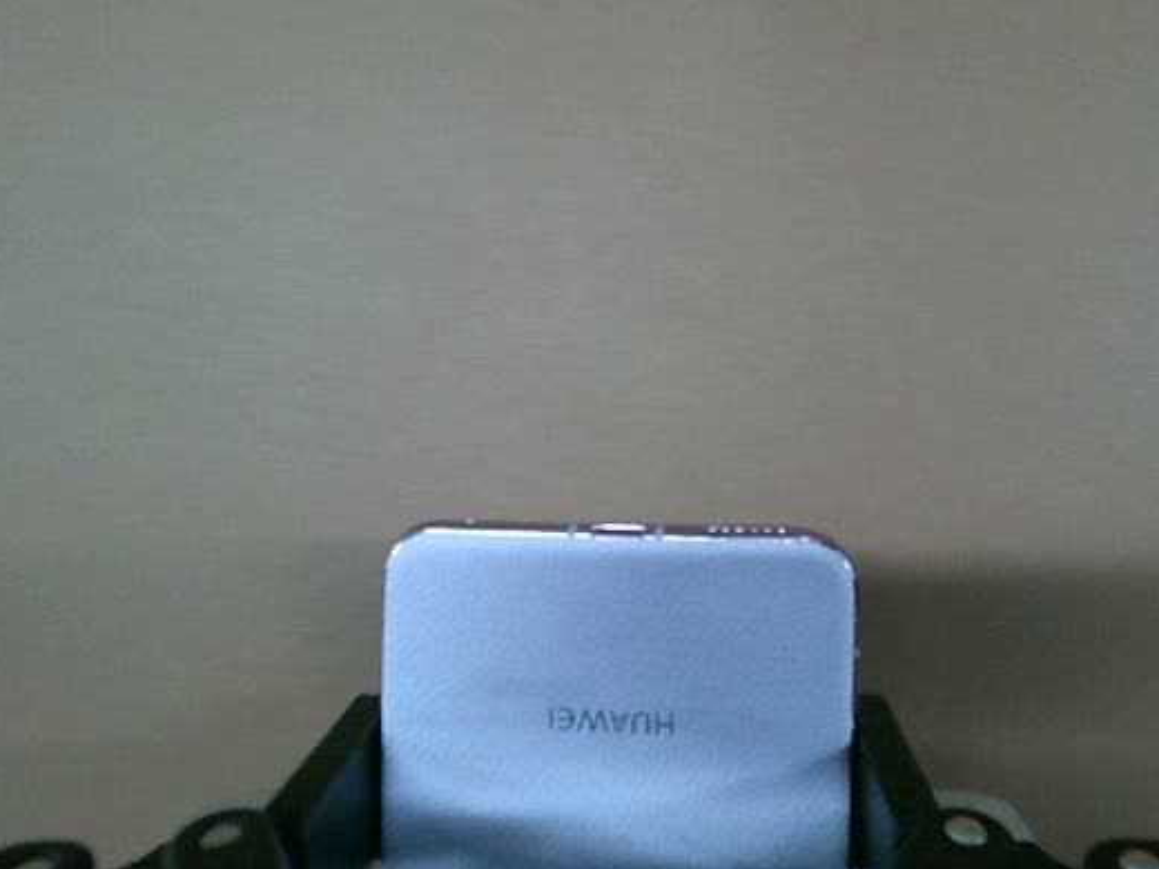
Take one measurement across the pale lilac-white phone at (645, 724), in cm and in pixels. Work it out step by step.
True size ~ 7.1 cm
Edge pixels: (381, 722), (852, 727)
Size in pixels = sqrt((852 - 381)**2 + (727 - 722)**2) = 471 px
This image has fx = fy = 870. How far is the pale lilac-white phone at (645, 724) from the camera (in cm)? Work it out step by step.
Distance from the camera = focal length * true size / size in pixels = 870 * 7.1 / 471 = 13.1 cm
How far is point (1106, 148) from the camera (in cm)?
19.4
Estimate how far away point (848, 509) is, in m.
0.189
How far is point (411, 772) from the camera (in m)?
0.131
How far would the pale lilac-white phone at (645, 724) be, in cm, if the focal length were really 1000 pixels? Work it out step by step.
Distance from the camera = focal length * true size / size in pixels = 1000 * 7.1 / 471 = 15.1 cm
